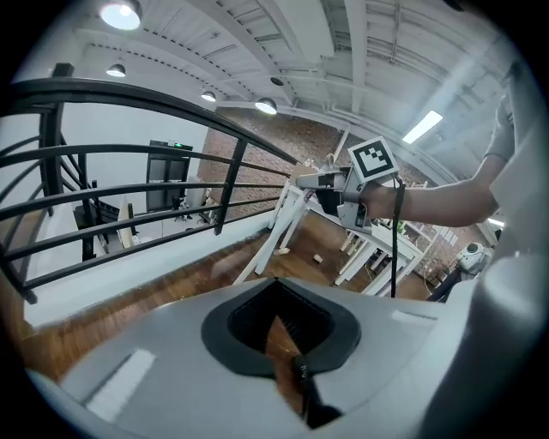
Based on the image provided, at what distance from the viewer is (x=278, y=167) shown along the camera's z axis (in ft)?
12.977

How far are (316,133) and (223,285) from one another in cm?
407.2

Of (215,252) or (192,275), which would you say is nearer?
(192,275)

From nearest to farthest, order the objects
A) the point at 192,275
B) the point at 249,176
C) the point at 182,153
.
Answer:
the point at 182,153
the point at 192,275
the point at 249,176

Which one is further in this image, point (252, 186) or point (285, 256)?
point (285, 256)

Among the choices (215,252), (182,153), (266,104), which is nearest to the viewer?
(182,153)

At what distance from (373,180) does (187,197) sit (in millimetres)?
7512

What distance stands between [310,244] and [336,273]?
547mm

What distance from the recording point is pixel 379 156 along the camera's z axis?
162 mm

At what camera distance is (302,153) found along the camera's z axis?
356.9 centimetres

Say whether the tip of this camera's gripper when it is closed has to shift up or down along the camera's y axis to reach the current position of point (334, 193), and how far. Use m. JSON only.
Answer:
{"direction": "up", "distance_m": 0.101}

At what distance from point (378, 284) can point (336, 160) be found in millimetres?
3355

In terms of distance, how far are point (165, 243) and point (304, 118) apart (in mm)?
4366

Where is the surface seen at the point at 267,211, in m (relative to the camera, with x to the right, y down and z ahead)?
(-0.109, -0.057, 1.821)

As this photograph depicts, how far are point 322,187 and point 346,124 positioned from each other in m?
3.845

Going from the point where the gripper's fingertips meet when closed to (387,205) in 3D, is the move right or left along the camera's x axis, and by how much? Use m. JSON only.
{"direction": "right", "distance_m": 0.187}

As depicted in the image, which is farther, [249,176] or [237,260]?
[249,176]

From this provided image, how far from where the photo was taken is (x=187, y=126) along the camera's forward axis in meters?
4.151

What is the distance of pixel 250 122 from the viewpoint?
163.52 inches

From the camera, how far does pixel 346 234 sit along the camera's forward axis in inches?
110.99

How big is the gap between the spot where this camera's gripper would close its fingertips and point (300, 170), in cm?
71.9

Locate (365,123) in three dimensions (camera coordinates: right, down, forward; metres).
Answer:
(2.128, -2.168, 2.283)

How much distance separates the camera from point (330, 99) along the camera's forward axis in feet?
7.820

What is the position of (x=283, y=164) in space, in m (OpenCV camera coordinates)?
(0.265, -1.590, 3.860)

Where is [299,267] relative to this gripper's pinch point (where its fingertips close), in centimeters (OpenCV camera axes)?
(25.7, 50.1, 120.8)

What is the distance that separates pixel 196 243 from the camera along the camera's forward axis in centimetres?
91.8

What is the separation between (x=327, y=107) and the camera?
261.4 cm
